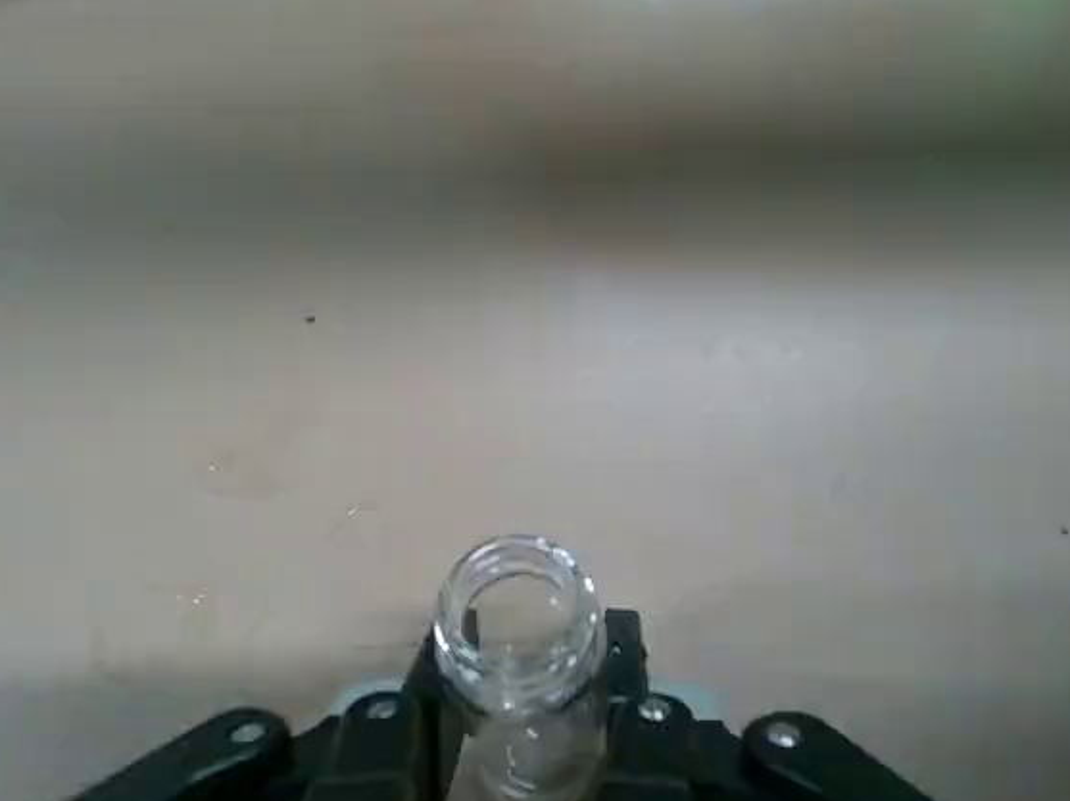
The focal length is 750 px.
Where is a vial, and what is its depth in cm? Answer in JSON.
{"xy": [523, 659], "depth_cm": 13.0}
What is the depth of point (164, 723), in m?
0.165
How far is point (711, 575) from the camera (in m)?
0.188
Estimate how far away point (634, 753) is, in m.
0.096
